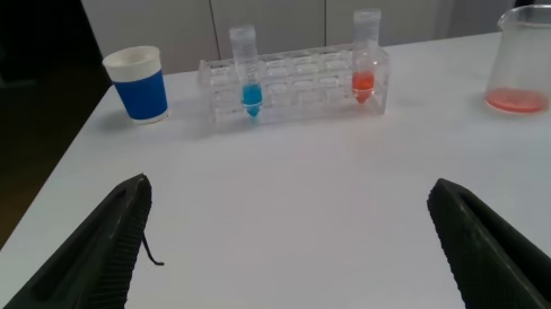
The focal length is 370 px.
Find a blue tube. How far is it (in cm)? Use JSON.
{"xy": [246, 79], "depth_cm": 46.6}
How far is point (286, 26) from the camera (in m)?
1.314
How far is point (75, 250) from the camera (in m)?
0.084
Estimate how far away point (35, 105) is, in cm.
265.5
